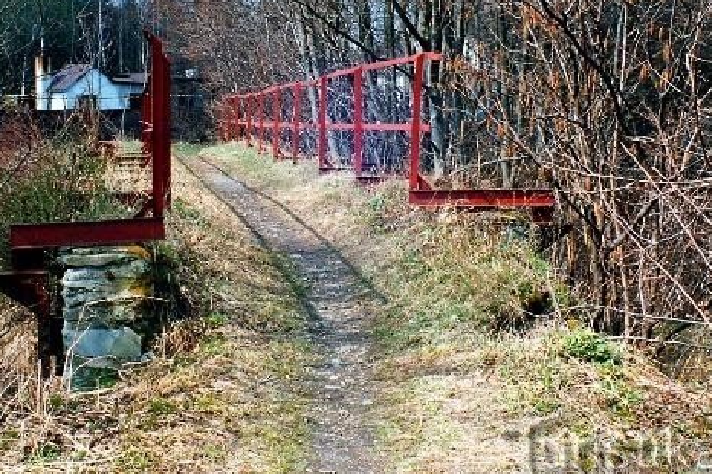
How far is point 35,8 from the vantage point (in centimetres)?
845

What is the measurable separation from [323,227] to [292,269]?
200 cm

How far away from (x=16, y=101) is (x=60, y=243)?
286cm

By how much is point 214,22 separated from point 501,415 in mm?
26991

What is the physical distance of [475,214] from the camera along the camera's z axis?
885 centimetres

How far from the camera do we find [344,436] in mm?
5301

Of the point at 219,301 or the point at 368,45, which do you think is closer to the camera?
the point at 219,301

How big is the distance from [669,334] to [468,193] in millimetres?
2271

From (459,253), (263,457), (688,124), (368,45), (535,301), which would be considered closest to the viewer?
(263,457)

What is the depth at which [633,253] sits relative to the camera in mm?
6117

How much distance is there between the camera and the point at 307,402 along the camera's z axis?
5811 millimetres

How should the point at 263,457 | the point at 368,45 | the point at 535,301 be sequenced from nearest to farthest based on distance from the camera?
1. the point at 263,457
2. the point at 535,301
3. the point at 368,45

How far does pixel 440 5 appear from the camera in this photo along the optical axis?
11.4 metres

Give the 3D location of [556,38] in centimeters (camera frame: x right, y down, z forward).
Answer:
(148, -146, 675)

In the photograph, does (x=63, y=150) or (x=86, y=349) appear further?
(x=63, y=150)

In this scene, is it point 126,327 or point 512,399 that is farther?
point 126,327

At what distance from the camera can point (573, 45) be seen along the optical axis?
20.9 ft

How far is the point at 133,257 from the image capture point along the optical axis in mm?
6896

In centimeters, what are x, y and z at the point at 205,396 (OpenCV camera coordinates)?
(-92, 98, 567)

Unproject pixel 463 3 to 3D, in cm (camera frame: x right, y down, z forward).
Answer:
(134, -290, 1133)

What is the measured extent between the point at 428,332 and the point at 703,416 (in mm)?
2378

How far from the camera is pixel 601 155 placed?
6.33 m

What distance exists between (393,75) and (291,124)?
439 centimetres
